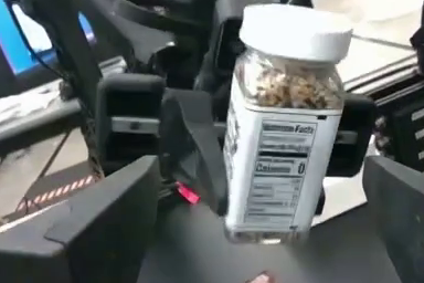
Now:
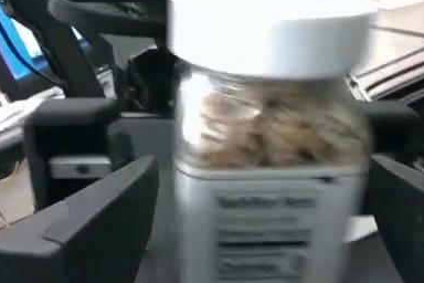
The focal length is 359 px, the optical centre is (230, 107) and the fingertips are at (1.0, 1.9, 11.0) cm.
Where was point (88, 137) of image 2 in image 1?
[135, 105]
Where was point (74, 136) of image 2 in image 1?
[126, 103]
